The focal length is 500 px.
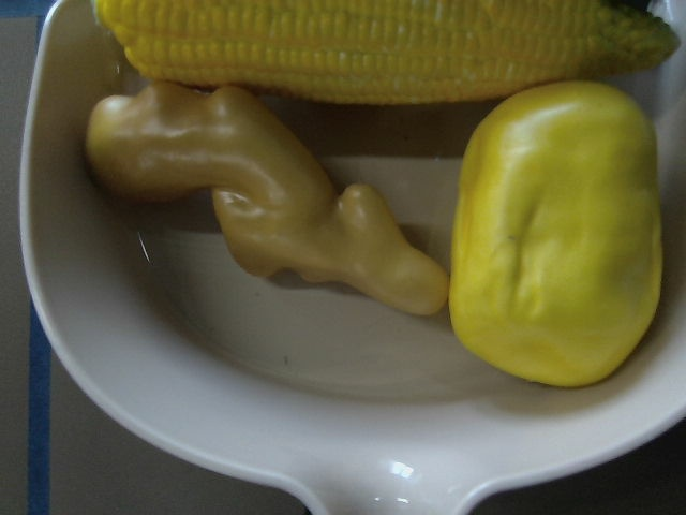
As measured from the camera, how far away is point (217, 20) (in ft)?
0.456

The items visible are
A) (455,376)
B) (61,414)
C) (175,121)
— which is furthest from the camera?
(61,414)

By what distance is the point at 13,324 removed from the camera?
0.697 feet

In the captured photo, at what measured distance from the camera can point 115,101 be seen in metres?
0.165

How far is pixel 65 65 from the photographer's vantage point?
17.2 cm

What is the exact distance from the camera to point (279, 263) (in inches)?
6.59

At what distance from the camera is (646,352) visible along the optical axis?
150 millimetres

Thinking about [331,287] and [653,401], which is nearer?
[653,401]

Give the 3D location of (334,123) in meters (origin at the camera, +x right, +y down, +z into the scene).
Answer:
(-0.003, -0.053, 0.193)

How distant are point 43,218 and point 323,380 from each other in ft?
0.359

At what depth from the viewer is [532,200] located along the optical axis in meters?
0.134

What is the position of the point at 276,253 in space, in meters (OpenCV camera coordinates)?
(-0.022, -0.002, 0.164)

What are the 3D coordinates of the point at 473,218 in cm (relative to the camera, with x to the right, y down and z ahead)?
(3.7, -1.2, 14.3)

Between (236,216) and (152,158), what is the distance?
33 mm

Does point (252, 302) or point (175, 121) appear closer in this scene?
point (175, 121)

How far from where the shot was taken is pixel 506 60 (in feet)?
0.469

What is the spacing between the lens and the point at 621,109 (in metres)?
0.134

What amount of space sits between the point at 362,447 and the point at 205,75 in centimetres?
12.4

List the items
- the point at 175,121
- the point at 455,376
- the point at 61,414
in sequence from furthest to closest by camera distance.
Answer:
1. the point at 61,414
2. the point at 455,376
3. the point at 175,121

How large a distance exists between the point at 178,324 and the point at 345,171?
86 millimetres

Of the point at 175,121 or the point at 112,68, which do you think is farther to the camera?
the point at 112,68

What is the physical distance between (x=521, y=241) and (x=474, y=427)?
62mm

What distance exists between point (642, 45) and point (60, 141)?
188mm
